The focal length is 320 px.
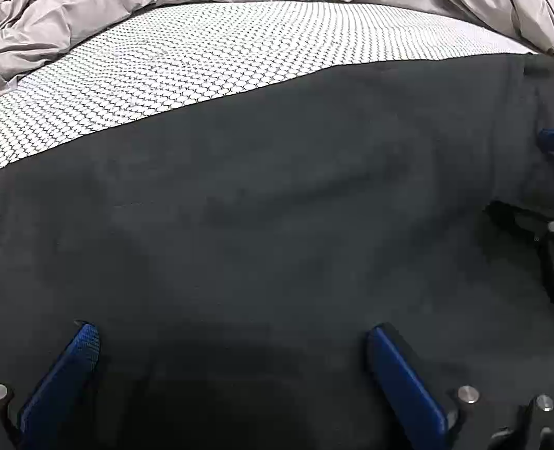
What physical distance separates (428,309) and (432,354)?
0.022 m

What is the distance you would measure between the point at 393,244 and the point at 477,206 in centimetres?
7.0

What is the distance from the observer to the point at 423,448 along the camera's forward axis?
0.065 metres

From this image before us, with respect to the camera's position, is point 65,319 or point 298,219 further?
point 298,219

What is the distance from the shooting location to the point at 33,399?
0.178 feet

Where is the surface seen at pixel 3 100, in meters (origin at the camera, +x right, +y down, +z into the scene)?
(-0.363, -0.177, 0.294)

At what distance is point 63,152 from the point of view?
0.185 m

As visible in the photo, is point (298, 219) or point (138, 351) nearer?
point (138, 351)

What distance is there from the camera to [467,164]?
187mm

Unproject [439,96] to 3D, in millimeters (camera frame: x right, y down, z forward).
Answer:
(142, -109, 234)

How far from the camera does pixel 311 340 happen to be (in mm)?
125

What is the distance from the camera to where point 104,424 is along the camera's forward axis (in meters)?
0.097

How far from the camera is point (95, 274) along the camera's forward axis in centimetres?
13.4

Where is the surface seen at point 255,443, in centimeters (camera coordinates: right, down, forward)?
(-0.5, 8.1, 10.0)

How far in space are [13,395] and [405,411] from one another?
11.3cm

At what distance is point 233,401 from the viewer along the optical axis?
4.30 inches

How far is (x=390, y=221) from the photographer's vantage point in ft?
0.525

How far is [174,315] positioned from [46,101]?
12.44 inches

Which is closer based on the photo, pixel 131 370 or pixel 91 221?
pixel 131 370

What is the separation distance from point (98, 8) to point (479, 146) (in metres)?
0.521

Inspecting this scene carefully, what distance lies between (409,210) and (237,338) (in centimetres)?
11.1
